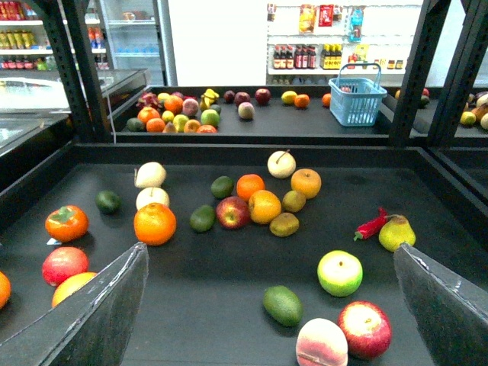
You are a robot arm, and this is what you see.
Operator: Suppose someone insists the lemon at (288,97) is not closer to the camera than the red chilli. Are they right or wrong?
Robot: right
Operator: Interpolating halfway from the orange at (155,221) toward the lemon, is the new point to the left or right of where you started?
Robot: right
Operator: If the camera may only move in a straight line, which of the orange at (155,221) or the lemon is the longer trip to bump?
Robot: the lemon
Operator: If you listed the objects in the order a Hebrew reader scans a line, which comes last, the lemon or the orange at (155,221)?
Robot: the orange
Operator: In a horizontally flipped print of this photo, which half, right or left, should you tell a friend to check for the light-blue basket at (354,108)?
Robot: left
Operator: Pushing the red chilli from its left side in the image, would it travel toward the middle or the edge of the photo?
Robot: the edge
